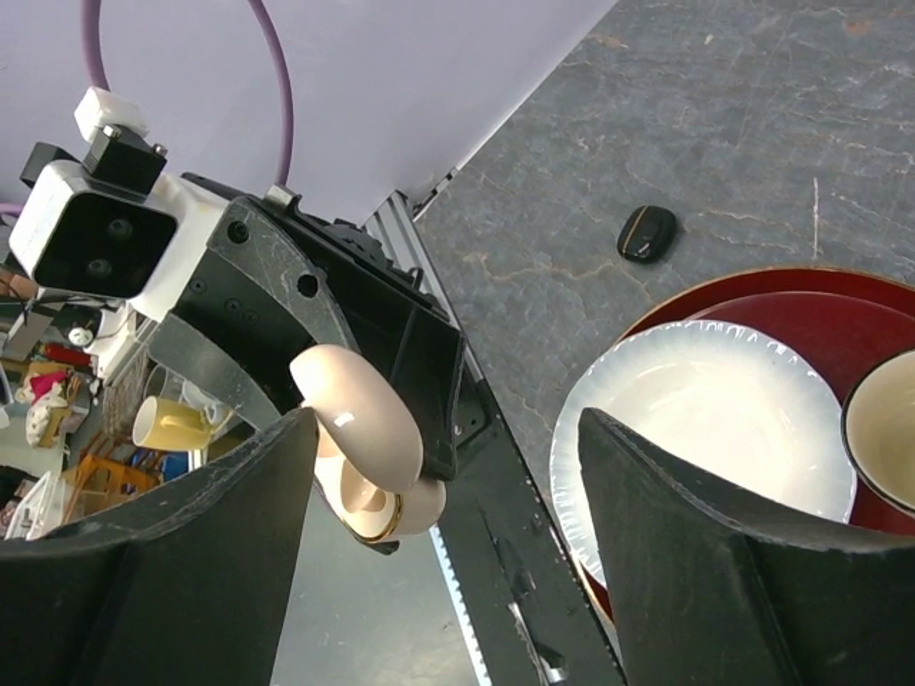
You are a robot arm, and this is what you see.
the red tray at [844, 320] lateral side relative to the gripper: right
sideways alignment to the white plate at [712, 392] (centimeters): right by 19.3
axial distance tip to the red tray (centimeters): 17.8
